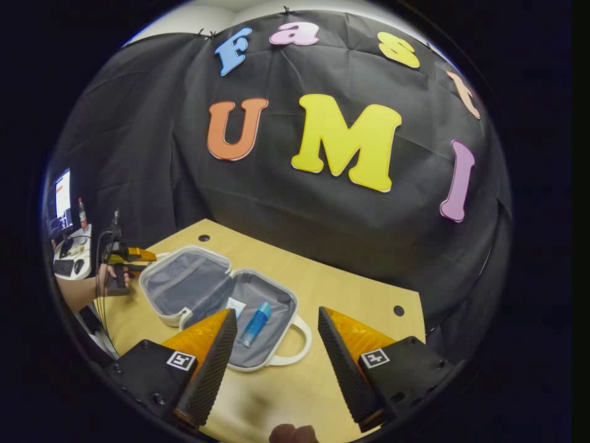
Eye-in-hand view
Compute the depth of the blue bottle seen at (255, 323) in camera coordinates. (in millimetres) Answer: approx. 400mm
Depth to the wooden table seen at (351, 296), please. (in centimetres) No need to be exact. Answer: approx. 61cm
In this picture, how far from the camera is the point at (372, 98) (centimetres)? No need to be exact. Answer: approx. 51cm
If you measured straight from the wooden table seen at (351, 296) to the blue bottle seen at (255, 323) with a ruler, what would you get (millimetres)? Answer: approx. 363mm
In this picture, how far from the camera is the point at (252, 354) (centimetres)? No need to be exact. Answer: approx. 32cm
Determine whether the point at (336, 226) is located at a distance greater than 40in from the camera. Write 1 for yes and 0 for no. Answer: 0
